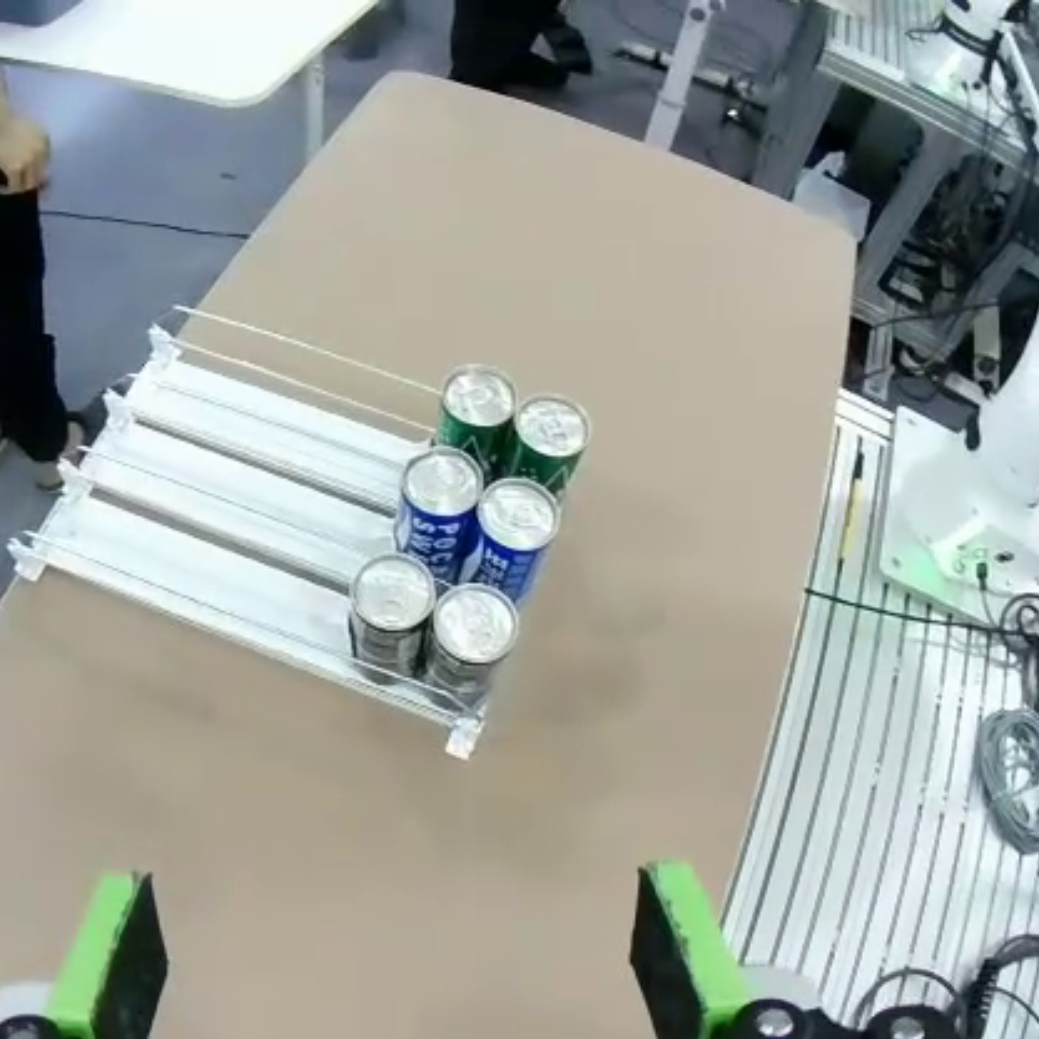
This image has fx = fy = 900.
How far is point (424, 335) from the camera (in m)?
0.79
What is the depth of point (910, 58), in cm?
133.9
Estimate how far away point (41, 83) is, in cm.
225.0
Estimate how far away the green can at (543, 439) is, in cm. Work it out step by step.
Actual size ≈ 4.8 cm
Endpoints: (512, 429), (581, 453)
Apparent size = √((581 − 512)² + (453 − 429)²) = 73 px
Distance from the camera = focal length × actual size / apparent size = 900 × 4.8 / 73 = 59.2 cm
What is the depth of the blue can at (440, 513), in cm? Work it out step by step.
Actual size ≈ 4.9 cm
Endpoints: (400, 507), (477, 519)
Apparent size = √((477 − 400)² + (519 − 507)²) = 78 px
Distance from the camera = focal length × actual size / apparent size = 900 × 4.9 / 78 = 56.5 cm
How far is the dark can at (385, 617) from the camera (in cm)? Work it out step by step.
Actual size ≈ 4.7 cm
Endpoints: (350, 617), (427, 617)
Apparent size = 427 − 350 = 77 px
Distance from the camera = focal length × actual size / apparent size = 900 × 4.7 / 77 = 54.9 cm
